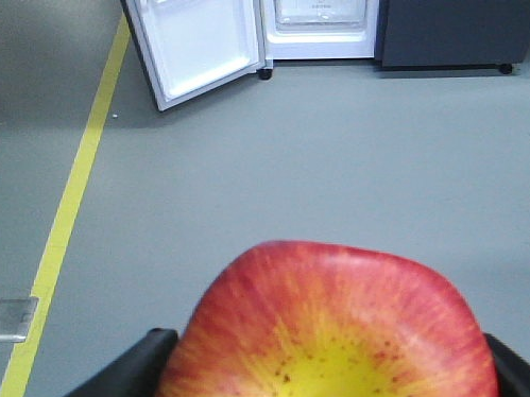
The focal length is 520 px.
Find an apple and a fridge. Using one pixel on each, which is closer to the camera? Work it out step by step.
Apple: pixel (328, 381), depth ≈ 9.8 cm
Fridge: pixel (195, 45), depth ≈ 152.1 cm
Depths: 9.8 < 152.1
Answer: apple
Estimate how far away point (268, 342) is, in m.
0.098
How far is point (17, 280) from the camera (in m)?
1.304
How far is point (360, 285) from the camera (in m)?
0.104
